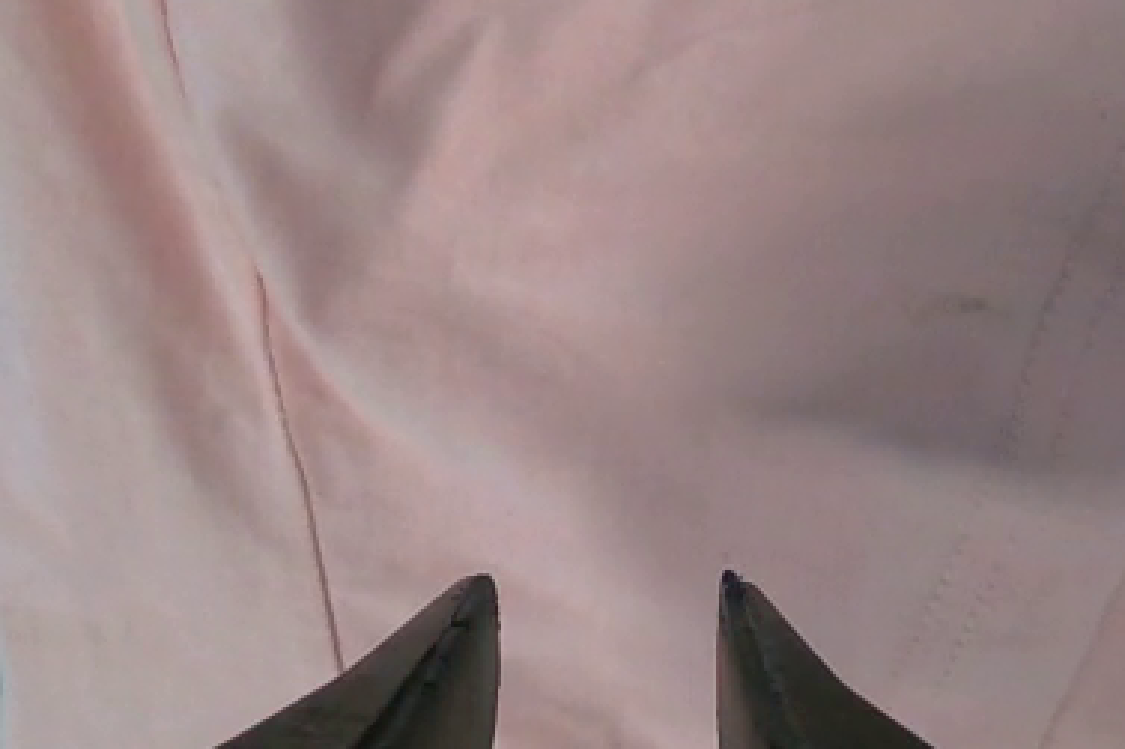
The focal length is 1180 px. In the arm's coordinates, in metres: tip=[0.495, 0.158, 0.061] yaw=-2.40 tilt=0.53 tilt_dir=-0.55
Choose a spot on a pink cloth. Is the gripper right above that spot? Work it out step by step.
Pink cloth: pixel (983, 201)
Spot straight below the gripper: (659, 477)
Offset right in the picture: about 0.047 m
Offset up in the picture: about 0.045 m
Picture right, in the arm's axes = (cos(yaw), sin(yaw)) = (cos(-2.40), sin(-2.40)) = (-0.737, -0.675)
Picture up, in the arm's axes = (-sin(yaw), cos(yaw)) = (0.675, -0.737)
Move = offset right * picture right + offset up * picture up = 0.047 * (-0.737, -0.675) + 0.045 * (0.675, -0.737) = (-0.004, -0.065) m
Goal = tip + move = (0.495, 0.158) + (-0.004, -0.065) = (0.491, 0.093) m
Length of the move = sqrt((-0.004)^2 + (-0.065)^2) = 0.065 m
Lined up (within 0.02 m)? 0.065 >= 0.02, so no
